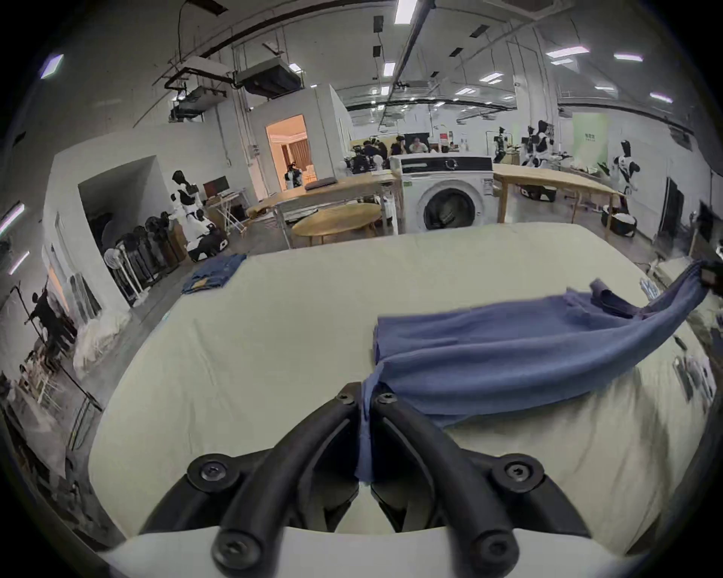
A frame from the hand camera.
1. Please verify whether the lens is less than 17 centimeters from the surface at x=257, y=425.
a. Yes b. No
b. No
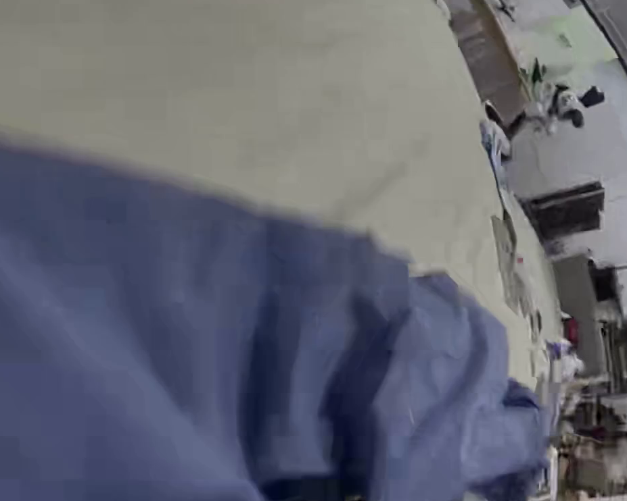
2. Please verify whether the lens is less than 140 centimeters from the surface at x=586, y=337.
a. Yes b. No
b. No
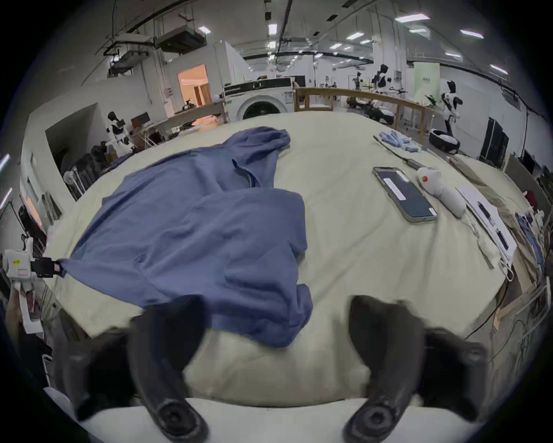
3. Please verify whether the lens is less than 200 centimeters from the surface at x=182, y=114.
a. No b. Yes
b. Yes
